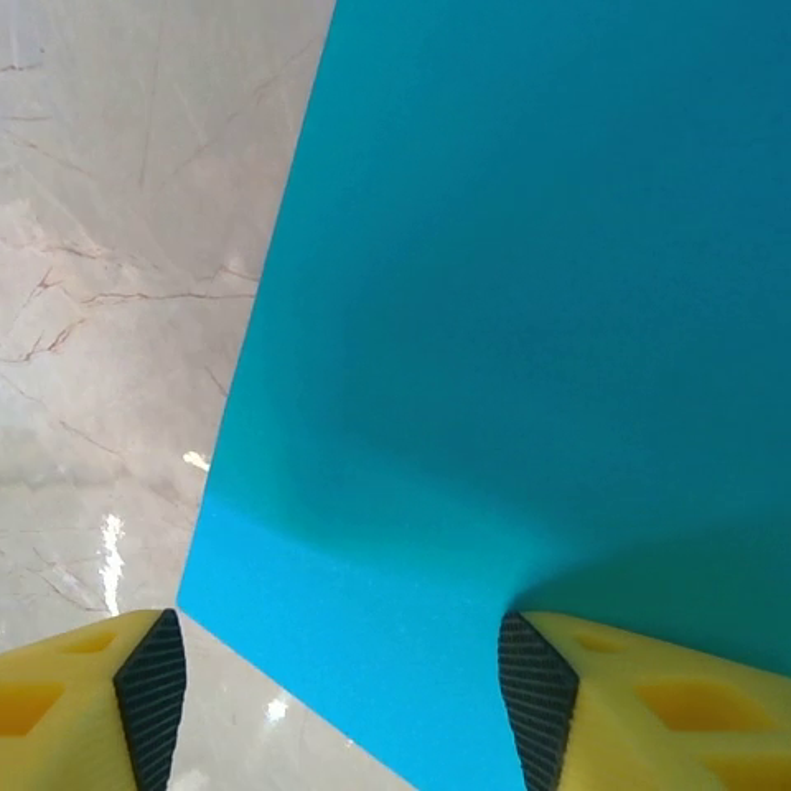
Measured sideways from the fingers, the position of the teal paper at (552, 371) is 2.2cm to the right.
